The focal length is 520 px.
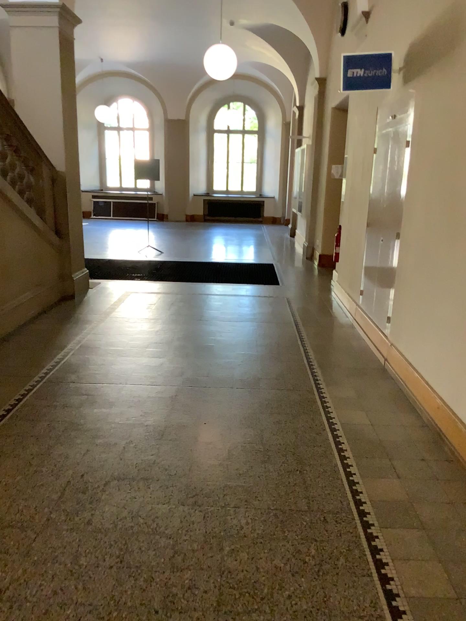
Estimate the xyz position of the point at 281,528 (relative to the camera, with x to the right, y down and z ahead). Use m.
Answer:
(0.22, 1.00, 2.29)

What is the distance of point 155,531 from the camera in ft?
7.40

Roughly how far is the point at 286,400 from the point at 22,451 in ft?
5.71

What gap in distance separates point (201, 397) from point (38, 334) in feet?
6.29

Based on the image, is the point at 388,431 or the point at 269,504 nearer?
the point at 269,504

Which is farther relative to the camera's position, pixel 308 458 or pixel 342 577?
pixel 308 458

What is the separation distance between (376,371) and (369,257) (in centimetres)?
113

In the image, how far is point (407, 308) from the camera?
143 inches

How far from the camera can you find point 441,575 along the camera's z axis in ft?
6.72

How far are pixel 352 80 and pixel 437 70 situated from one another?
1.07 meters

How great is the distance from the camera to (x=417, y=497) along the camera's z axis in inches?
100.0

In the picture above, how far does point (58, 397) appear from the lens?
3.52 m

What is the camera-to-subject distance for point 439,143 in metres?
3.52

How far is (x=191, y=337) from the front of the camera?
480cm

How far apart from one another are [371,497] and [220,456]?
0.83 metres

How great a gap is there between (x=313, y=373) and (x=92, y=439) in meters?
1.85

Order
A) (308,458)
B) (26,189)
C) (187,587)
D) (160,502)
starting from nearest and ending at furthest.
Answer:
(187,587) < (160,502) < (308,458) < (26,189)

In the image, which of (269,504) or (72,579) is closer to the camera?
(72,579)

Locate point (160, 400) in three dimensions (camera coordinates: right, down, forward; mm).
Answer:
(-499, 671, 3580)

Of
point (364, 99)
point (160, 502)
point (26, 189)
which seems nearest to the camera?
point (160, 502)

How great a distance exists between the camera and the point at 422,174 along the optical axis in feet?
12.0

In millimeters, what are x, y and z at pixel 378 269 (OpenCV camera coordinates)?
(1320, -310, 4645)

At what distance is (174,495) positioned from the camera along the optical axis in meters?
2.52
